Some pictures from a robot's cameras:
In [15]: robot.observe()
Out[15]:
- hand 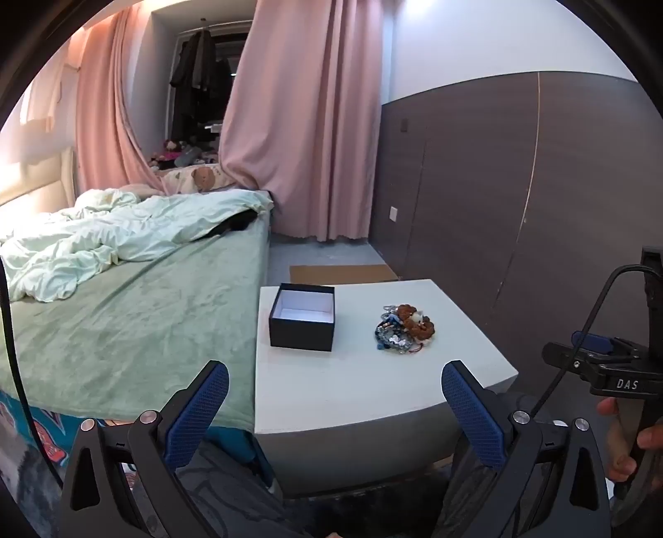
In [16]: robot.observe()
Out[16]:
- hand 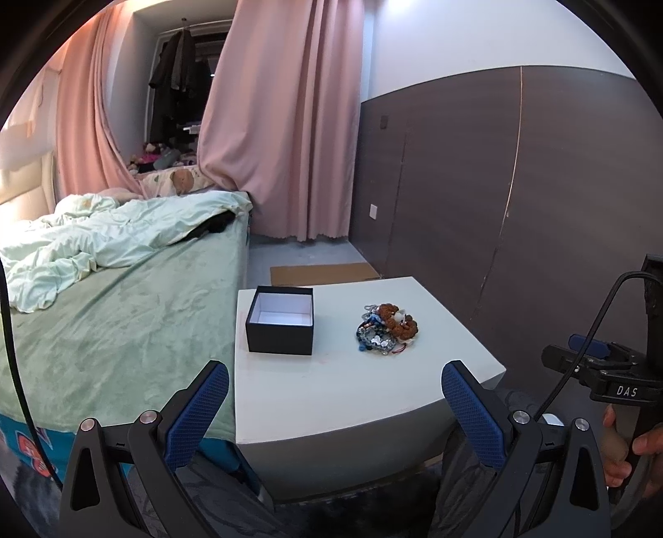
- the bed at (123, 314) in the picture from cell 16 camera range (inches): 17
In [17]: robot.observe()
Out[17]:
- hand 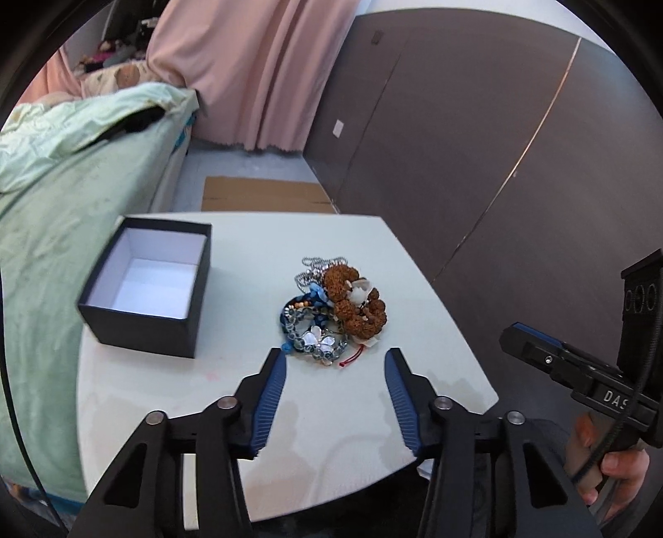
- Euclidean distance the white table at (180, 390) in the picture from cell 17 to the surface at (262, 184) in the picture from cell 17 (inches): 52
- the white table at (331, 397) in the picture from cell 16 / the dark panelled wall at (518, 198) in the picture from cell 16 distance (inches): 31
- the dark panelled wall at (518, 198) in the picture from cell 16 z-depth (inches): 25
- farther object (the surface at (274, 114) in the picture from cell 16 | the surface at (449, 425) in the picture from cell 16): surface at (274, 114) in the picture from cell 16
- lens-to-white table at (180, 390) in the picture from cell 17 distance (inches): 7
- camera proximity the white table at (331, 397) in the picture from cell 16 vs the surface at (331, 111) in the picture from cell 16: white table at (331, 397) in the picture from cell 16
